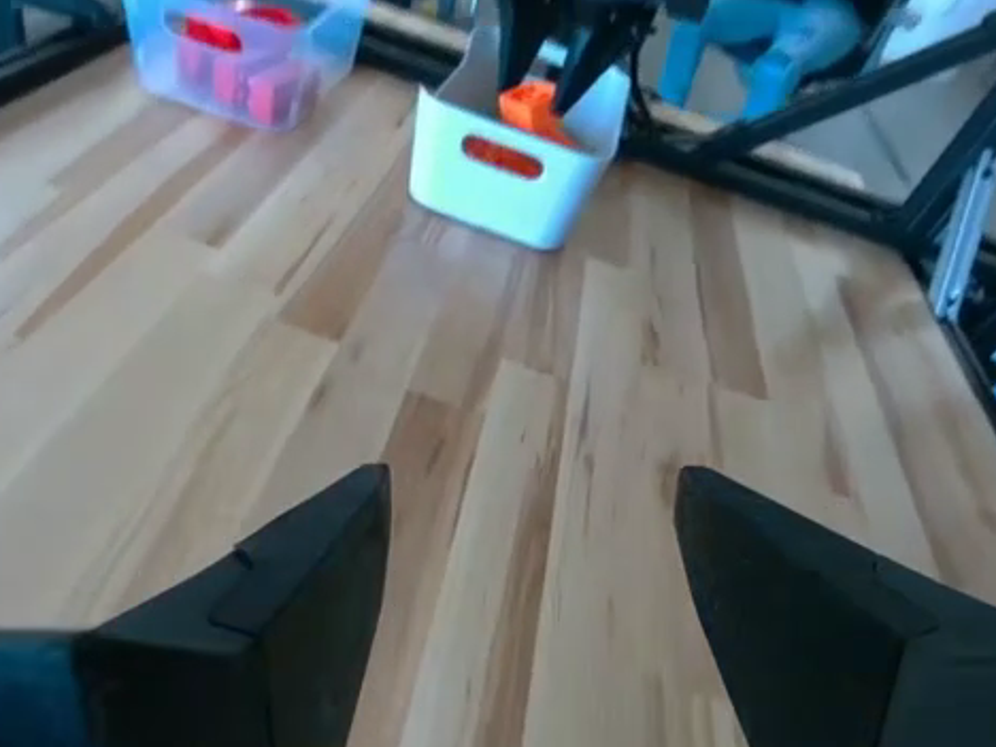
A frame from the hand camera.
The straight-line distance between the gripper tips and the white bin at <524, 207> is 39.4 cm.
